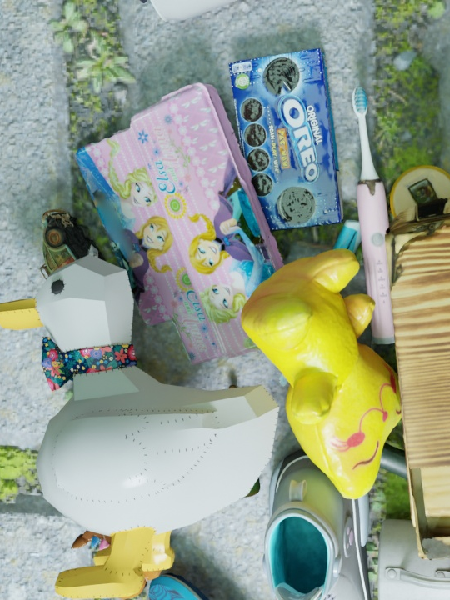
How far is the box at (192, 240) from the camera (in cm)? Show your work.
Edges: (140, 112), (241, 354)
Actual size parallel to the image plane: about 23.3 cm
Apparent size = sqrt((241 - 140)^2 + (354 - 112)^2) = 262 px
Focal length: about 760 px
Distance = focal length * actual size / apparent size = 760 * 23.3 / 262 = 67.6 cm
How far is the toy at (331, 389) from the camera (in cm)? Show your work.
Edges: (274, 273), (375, 482)
Actual size parallel to the image plane: about 18.8 cm
Apparent size = sqrt((375 - 274)^2 + (482 - 273)^2) = 232 px
Distance = focal length * actual size / apparent size = 760 * 18.8 / 232 = 61.6 cm
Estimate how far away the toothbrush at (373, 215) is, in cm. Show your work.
Edges: (361, 87), (384, 343)
Actual size parallel to the image plane: about 22.3 cm
Apparent size = sqrt((384 - 361)^2 + (343 - 87)^2) = 257 px
Distance = focal length * actual size / apparent size = 760 * 22.3 / 257 = 65.9 cm
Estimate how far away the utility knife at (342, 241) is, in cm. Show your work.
Edges: (356, 220), (285, 386)
Actual size parallel to the image plane: about 16.5 cm
Apparent size = sqrt((356 - 285)^2 + (386 - 220)^2) = 181 px
Distance = focal length * actual size / apparent size = 760 * 16.5 / 181 = 69.3 cm
